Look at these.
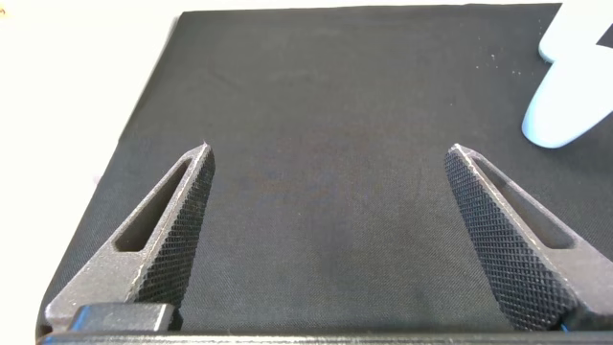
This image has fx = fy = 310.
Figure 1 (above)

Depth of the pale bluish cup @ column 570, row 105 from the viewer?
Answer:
About 32.1 cm from the camera.
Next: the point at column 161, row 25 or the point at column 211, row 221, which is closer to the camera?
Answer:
Going with the point at column 211, row 221.
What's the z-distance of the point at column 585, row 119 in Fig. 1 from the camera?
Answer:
Maybe 32.1 cm.
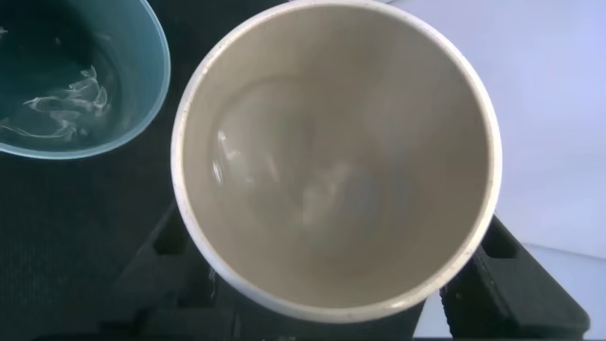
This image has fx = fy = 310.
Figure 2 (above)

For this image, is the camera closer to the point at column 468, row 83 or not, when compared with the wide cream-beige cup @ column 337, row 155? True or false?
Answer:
True
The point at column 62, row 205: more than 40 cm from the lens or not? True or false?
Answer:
False
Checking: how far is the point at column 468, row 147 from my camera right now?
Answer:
It's about 8.0 cm away.
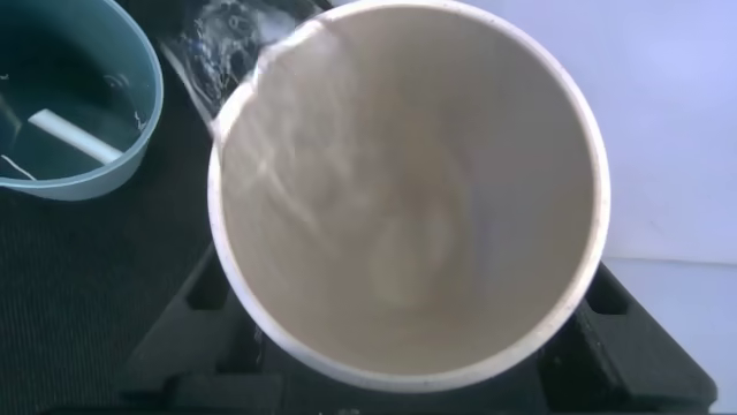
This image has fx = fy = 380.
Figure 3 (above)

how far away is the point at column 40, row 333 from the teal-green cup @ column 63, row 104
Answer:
They're about 11.9 cm apart.
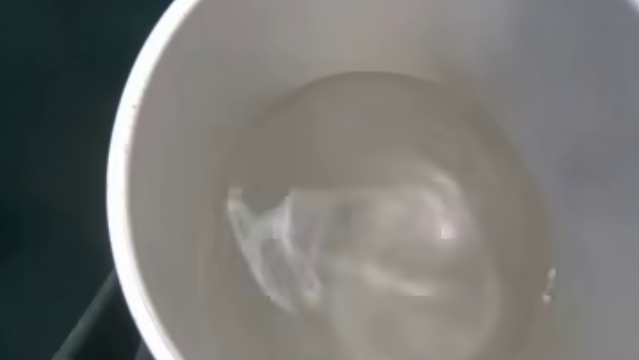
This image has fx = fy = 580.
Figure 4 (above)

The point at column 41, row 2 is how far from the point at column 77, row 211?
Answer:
Close to 10.2 cm.
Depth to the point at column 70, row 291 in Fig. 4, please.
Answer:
Depth: 24.6 cm.
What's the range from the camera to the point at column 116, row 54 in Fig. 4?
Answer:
Maybe 28.2 cm.
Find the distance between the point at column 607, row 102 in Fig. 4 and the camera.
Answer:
It's 8.8 cm away.
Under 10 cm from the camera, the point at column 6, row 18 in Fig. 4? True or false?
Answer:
False
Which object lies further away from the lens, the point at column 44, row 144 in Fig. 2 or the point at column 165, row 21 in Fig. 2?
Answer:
The point at column 165, row 21 in Fig. 2 sits farther back.
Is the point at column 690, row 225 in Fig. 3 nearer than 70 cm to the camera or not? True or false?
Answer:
True
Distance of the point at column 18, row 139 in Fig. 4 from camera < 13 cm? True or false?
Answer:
False
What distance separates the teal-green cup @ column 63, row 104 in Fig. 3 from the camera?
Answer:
About 19.4 cm from the camera.
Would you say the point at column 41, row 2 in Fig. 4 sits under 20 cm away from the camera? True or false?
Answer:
False
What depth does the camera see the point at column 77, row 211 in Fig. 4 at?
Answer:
Roughly 25.7 cm from the viewpoint.
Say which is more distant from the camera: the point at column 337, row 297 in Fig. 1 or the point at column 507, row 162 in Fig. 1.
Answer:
The point at column 507, row 162 in Fig. 1 sits farther back.
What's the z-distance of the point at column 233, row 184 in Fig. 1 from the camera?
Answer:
The depth is 37.2 cm.
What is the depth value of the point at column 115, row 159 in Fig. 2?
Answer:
19.9 cm, roughly.
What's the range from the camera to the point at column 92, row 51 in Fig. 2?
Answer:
Maybe 17.5 cm.
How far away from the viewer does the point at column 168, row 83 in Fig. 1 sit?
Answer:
I'd estimate 49.4 cm.
